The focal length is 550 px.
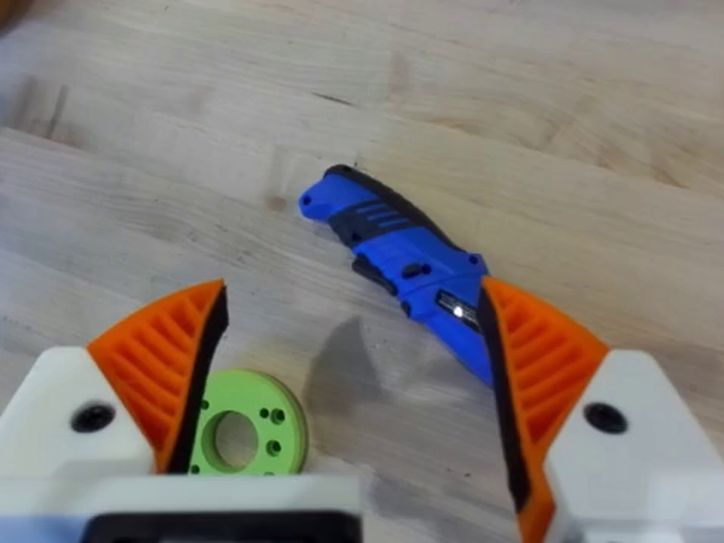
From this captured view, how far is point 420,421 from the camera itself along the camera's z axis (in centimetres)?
29.5

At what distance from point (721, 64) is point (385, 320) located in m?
0.23

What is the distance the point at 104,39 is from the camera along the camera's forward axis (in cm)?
35.8

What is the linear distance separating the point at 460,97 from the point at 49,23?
11.28 inches

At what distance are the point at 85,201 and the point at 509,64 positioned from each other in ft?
0.90

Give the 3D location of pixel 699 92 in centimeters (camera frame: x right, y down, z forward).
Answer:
(18.4, -9.8, 31.0)

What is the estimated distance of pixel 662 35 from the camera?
310 mm

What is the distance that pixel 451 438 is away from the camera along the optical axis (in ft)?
0.96

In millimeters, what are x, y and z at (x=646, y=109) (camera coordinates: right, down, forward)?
(156, -90, 311)

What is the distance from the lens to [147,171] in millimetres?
339

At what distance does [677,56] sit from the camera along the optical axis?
30.8 centimetres

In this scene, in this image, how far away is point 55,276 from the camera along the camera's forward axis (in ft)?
1.12

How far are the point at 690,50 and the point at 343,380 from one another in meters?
0.26

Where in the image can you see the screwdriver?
[391,252]

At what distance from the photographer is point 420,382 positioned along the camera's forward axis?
29.8 centimetres
